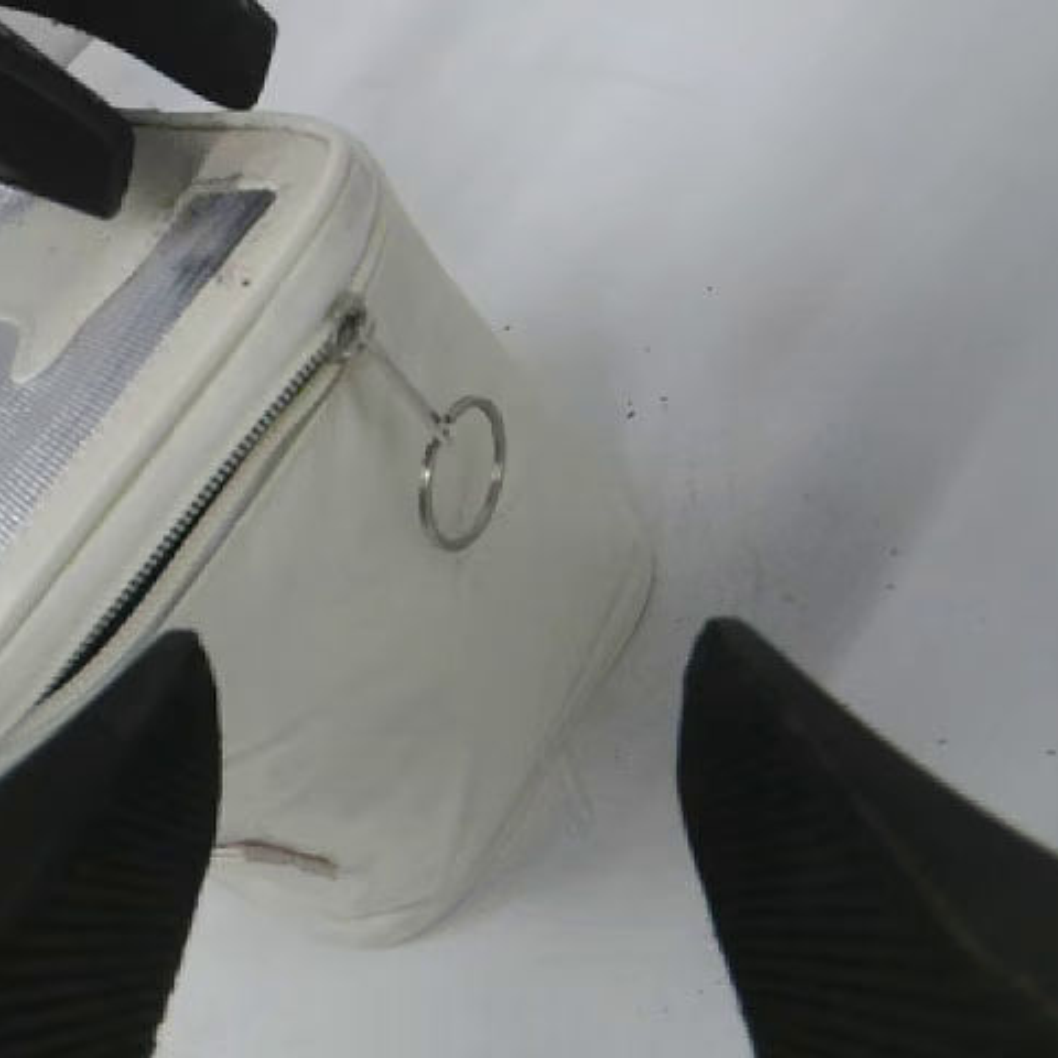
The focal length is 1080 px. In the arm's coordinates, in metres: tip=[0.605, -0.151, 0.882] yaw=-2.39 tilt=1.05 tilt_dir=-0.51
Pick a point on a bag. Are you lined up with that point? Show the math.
Bag: at (415, 686)
Going straight down, the gripper lands at: (785, 929)
Offset right in the picture ≈ -0.060 m
Offset up in the picture ≈ 0.048 m
Picture right, in the arm's axes = (cos(yaw), sin(yaw)) = (cos(-2.39), sin(-2.39)) = (-0.731, -0.683)
Picture up, in the arm's axes = (-sin(yaw), cos(yaw)) = (0.683, -0.731)
Move = offset right × picture right + offset up × picture up = -0.060 × (-0.731, -0.683) + 0.048 × (0.683, -0.731) = (0.077, 0.006) m
Target = tip + move = (0.605, -0.151) + (0.077, 0.006) = (0.682, -0.145) m
Distance to move = √(0.077² + 0.006²) = 0.077 m
Lined up (within 0.02 m)? 0.077 ≥ 0.02, so no
